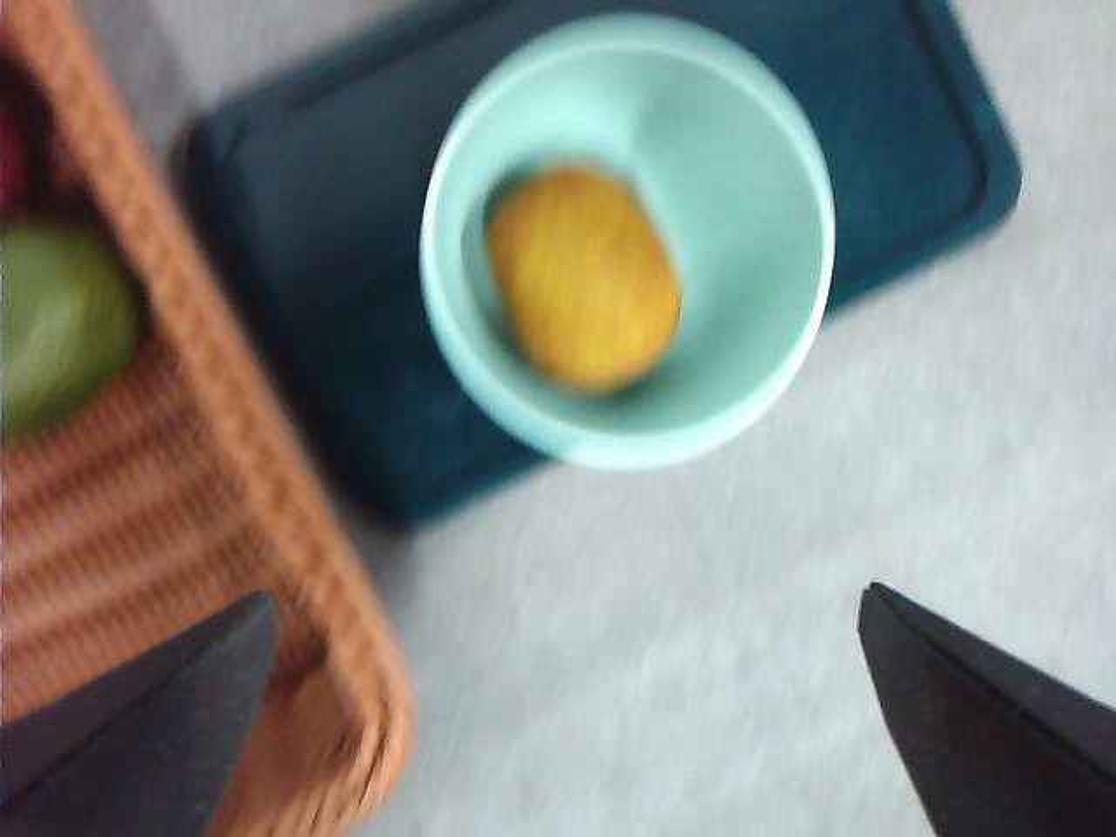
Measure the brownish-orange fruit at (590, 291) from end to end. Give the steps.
Actual span ≈ 7.2 cm
Opposite edges: (545, 171), (625, 384)
Span in the image = √((625 − 545)² + (384 − 171)²) = 228 px
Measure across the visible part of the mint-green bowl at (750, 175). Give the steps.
Actual span ≈ 12.2 cm
Opposite edges: (424, 208), (830, 275)
Span in the image = √((830 − 424)² + (275 − 208)²) = 411 px
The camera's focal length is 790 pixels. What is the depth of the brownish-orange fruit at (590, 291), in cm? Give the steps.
Depth = focal length × actual span ÷ span in the image = 790 × 7.2 ÷ 228 = 24.9 cm
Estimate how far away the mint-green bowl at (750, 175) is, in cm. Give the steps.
Depth = focal length × actual span ÷ span in the image = 790 × 12.2 ÷ 411 = 23.5 cm
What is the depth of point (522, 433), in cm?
28.8
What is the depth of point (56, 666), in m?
0.280
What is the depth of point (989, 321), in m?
0.297
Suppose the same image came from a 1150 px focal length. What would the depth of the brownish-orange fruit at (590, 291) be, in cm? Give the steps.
Depth = focal length × actual span ÷ span in the image = 1150 × 7.2 ÷ 228 = 36.3 cm
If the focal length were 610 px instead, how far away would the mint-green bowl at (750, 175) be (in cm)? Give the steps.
Depth = focal length × actual span ÷ span in the image = 610 × 12.2 ÷ 411 = 18.1 cm
